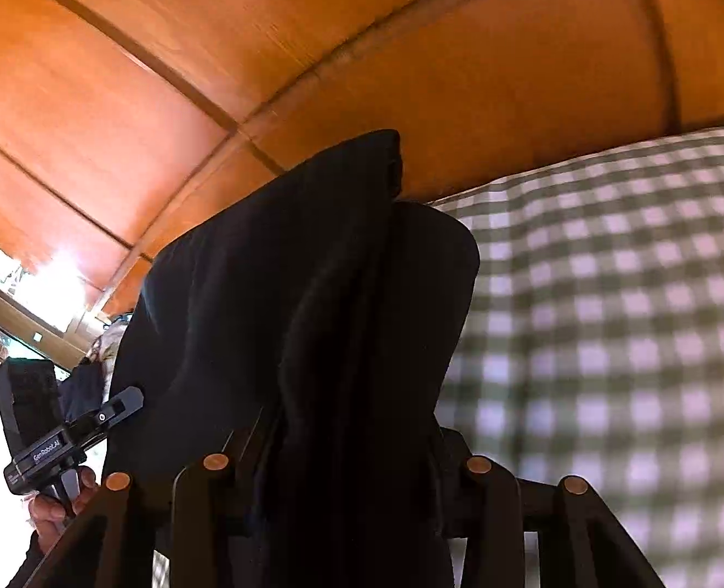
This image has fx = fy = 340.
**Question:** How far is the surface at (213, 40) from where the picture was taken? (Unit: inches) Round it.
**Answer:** 7

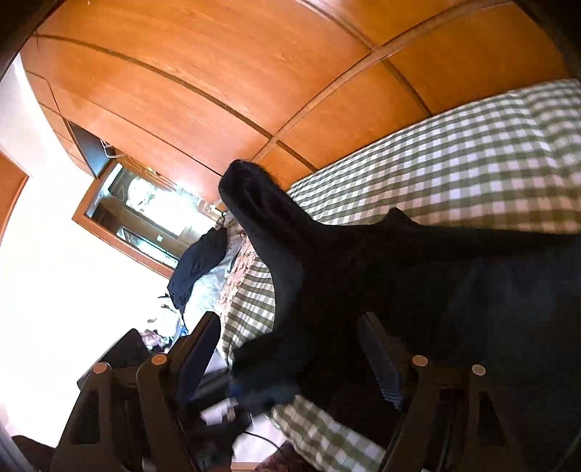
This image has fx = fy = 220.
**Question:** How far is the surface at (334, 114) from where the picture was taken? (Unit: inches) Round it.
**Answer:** 16

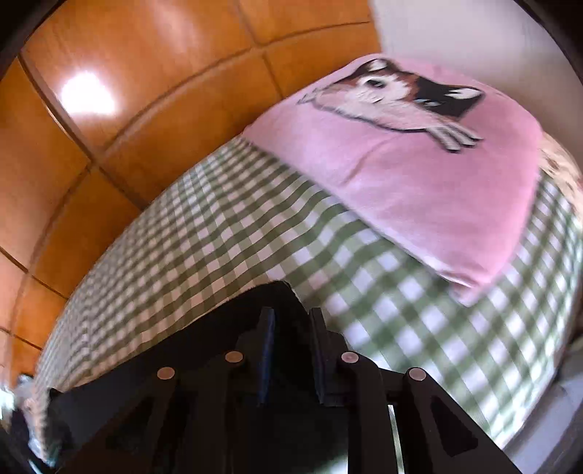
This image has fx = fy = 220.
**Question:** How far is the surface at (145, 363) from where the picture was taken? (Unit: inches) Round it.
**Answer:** 6

